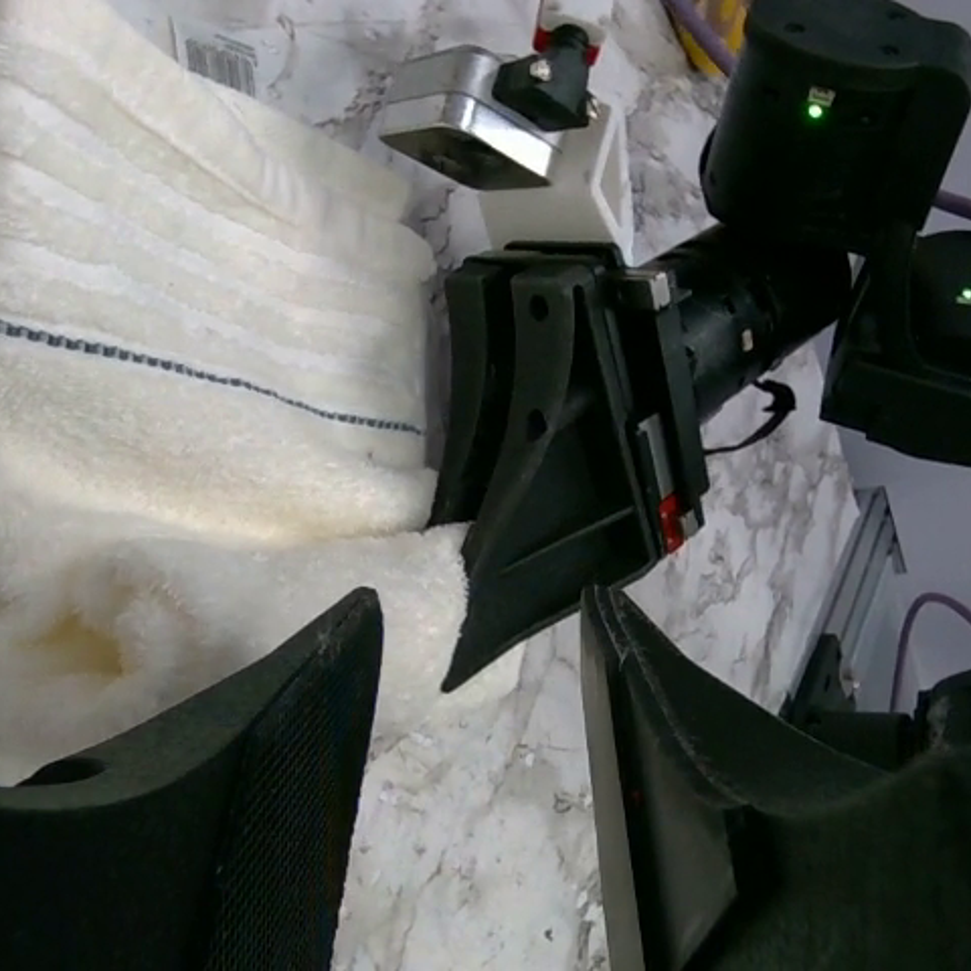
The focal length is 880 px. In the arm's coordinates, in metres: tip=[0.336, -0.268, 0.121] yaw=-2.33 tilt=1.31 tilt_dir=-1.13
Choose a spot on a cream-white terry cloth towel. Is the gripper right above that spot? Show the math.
Cream-white terry cloth towel: at (170, 403)
Spot straight below the gripper: (227, 629)
Gap right in the picture ≈ -0.009 m
Gap up in the picture ≈ 0.052 m
Picture right, in the arm's axes = (cos(yaw), sin(yaw)) = (cos(-2.33), sin(-2.33)) = (-0.688, -0.725)
Picture up, in the arm's axes = (-sin(yaw), cos(yaw)) = (0.725, -0.688)
Move = gap right × picture right + gap up × picture up = -0.009 × (-0.688, -0.725) + 0.052 × (0.725, -0.688) = (0.044, -0.029) m
Target = tip + move = (0.336, -0.268) + (0.044, -0.029) = (0.380, -0.297) m
Length of the move = √(0.044² + (-0.029)²) = 0.053 m
Lined up (within 0.02 m)? 0.053 ≥ 0.02, so no
